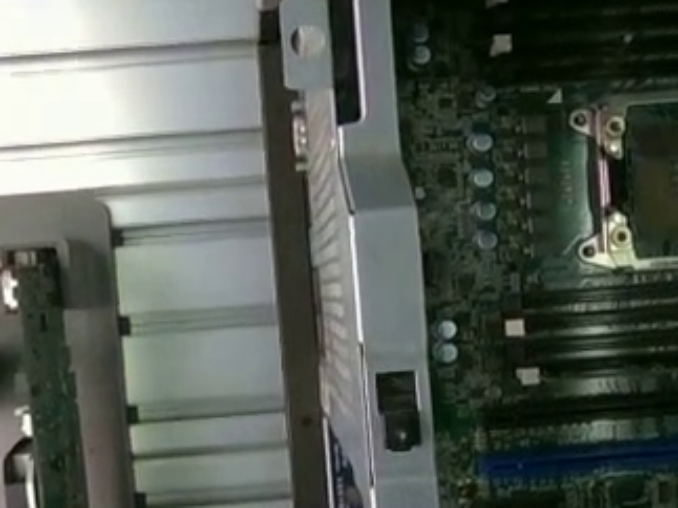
how far away is point (551, 347) from the camera in this shot
Report lengths in cm.
35.7 cm.
So how far away from us is point (616, 301) in this picture? Report lengths in cm.
36.3 cm.
How far is point (82, 414) from me, looking through this camera? Report lengths in cm.
35.6 cm.
Find out if point (546, 416) is farther than 80 cm from the camera
No.
Estimate the camera's range to point (78, 427). Report lengths in cm.
33.5 cm.
